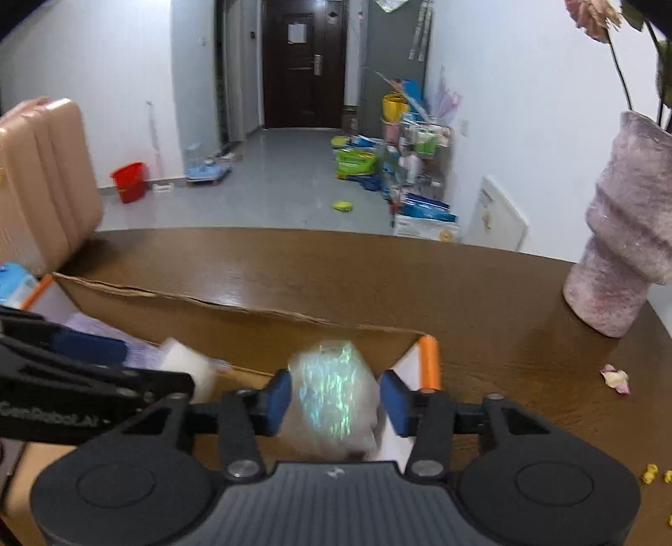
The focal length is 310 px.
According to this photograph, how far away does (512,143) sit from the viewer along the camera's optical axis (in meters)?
0.847

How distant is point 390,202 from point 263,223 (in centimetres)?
84.3

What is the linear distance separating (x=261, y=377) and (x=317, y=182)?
236.2cm

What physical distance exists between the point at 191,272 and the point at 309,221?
1.636 meters

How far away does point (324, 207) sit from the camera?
2029mm

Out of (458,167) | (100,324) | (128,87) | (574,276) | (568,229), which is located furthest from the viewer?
(128,87)

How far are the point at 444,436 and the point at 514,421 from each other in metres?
0.026

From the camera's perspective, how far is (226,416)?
7.8 centimetres

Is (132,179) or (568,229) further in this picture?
(132,179)

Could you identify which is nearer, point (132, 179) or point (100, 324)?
point (100, 324)

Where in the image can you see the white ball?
(187, 370)

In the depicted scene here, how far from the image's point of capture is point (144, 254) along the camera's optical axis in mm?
338

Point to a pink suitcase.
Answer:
(42, 177)

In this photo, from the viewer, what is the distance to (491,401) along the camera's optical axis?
0.085 meters

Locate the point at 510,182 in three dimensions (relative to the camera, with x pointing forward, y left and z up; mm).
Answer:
(882, -585, 411)

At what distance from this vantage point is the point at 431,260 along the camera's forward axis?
341mm

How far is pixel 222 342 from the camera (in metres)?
0.197

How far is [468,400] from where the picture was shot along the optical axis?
212 mm

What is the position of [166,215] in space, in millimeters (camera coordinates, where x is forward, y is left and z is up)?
(1964, 1239, 639)
